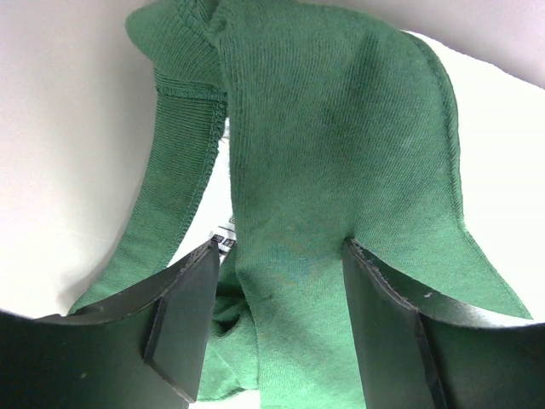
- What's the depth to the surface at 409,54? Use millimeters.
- 94 millimeters
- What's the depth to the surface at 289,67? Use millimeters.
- 91 millimeters
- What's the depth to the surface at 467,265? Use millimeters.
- 155 millimeters
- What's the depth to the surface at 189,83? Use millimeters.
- 106 millimeters
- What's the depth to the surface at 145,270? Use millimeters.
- 150 millimeters
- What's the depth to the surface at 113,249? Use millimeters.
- 148 millimeters
